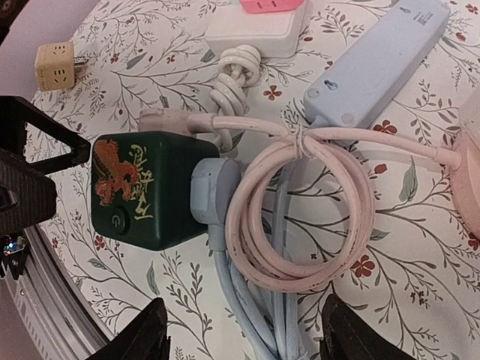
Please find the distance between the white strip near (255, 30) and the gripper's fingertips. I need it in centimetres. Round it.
~19 cm.
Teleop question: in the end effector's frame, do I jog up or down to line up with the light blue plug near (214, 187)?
Up.
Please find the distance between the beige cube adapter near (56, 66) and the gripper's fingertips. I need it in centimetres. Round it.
~38 cm.
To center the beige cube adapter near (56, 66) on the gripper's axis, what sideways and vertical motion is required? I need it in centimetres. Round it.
Left by 26 cm, then up by 12 cm.
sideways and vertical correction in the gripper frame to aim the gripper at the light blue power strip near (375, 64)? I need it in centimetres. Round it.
Right by 9 cm, then up by 10 cm.
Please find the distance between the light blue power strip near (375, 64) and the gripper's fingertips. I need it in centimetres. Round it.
~17 cm.
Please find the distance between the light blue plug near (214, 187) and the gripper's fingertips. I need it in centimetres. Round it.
~6 cm.
